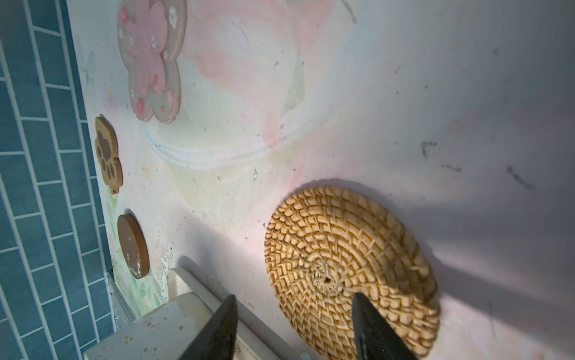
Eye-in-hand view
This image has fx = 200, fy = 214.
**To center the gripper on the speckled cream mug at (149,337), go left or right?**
Left

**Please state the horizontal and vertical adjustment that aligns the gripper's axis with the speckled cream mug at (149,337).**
4.7 in left, 3.7 in down

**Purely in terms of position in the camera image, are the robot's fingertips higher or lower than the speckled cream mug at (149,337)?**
Higher

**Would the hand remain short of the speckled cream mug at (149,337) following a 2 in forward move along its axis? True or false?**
False

